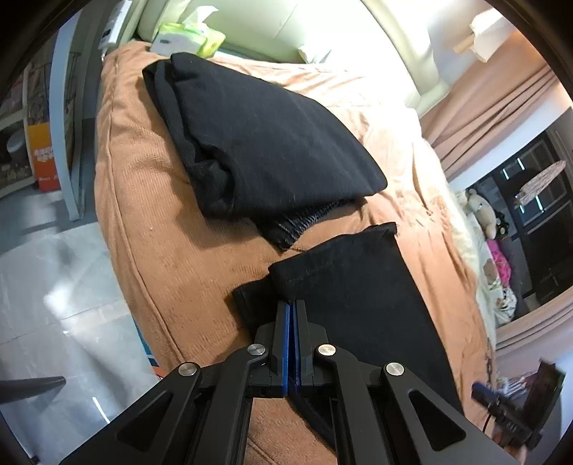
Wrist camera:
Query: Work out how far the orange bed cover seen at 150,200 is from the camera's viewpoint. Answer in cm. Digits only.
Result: 11.9
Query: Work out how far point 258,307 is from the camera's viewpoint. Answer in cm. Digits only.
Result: 12.4
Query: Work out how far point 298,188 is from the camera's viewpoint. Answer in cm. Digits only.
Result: 15.4
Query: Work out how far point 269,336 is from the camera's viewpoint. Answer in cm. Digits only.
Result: 9.0
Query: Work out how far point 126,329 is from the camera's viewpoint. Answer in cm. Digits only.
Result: 37.7
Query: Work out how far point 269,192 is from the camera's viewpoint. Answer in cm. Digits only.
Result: 13.4
